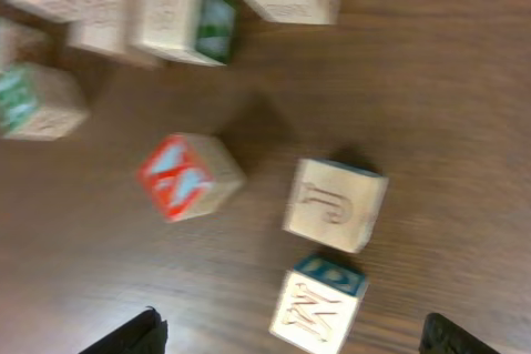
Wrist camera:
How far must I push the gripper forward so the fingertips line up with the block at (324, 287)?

Roughly 4.8 centimeters.

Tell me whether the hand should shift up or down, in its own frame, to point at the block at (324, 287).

Down.

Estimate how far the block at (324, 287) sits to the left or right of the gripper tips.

Right 1.4 centimeters.

